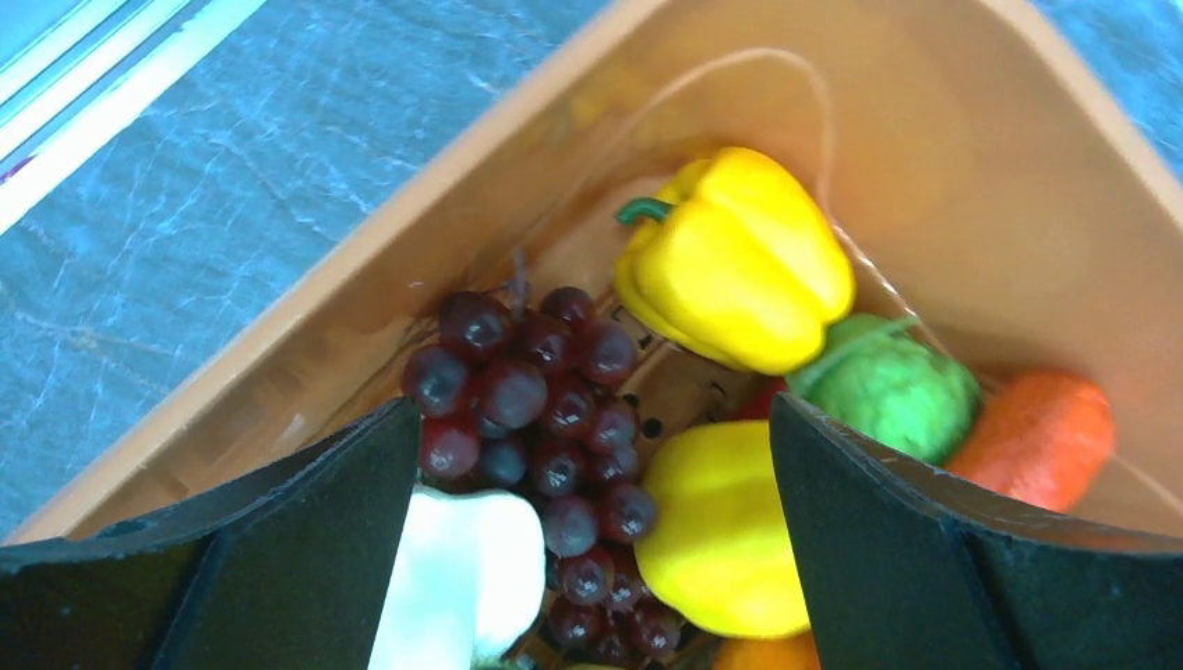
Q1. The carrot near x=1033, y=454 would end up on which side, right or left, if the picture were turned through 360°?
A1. right

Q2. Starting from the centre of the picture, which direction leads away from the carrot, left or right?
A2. left

